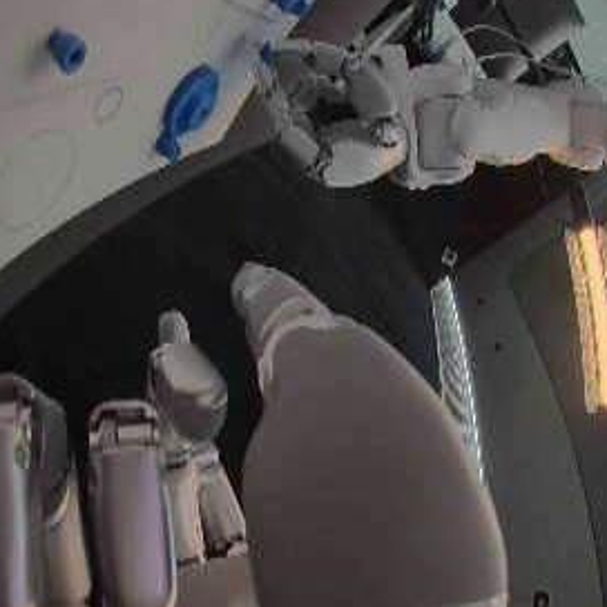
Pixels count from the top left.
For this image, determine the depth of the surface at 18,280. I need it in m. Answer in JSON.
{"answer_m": 0.193}
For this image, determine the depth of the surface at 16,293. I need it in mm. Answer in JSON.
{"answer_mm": 196}
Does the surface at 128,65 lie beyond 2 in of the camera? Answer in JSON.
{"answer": true}
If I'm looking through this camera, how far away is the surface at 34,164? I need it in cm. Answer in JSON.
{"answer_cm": 12.8}
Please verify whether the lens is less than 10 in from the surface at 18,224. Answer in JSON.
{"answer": true}
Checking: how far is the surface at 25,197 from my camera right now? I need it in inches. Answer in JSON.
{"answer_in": 5.3}
